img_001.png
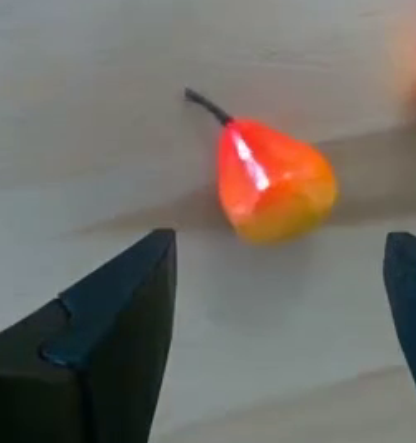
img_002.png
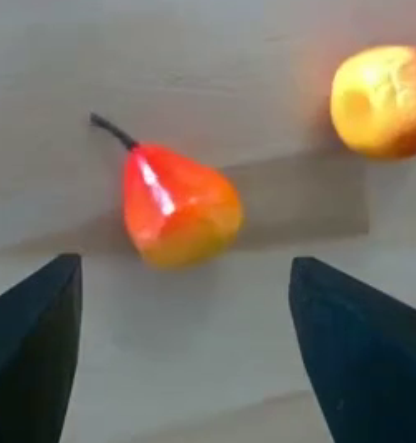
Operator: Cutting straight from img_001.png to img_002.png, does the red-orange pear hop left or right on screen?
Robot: left
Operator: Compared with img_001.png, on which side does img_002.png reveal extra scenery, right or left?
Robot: right
